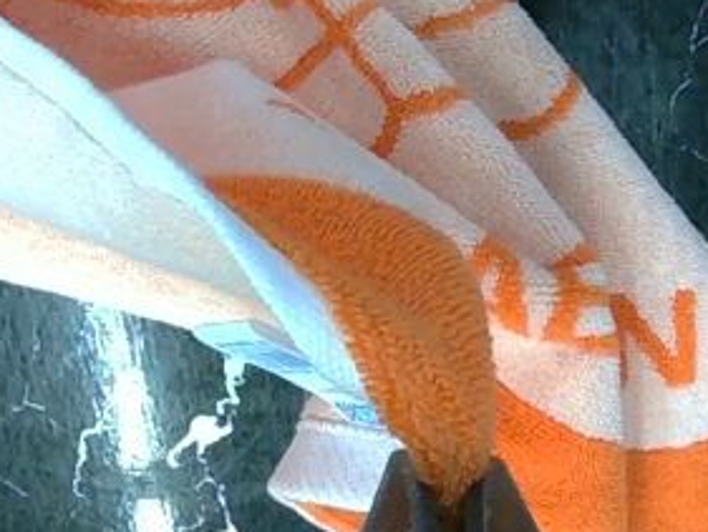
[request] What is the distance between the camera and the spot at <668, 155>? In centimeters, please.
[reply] Its depth is about 26.0cm.
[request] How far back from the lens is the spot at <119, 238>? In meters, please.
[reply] 0.236m or so.
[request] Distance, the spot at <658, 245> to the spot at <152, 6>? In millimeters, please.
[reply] I'd say 138mm.
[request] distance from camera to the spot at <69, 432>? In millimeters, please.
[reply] The camera is 293mm from the spot at <69, 432>.
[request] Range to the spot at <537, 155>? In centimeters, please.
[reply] I'd say 24.8cm.
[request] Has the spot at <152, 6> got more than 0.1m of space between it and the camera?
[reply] yes
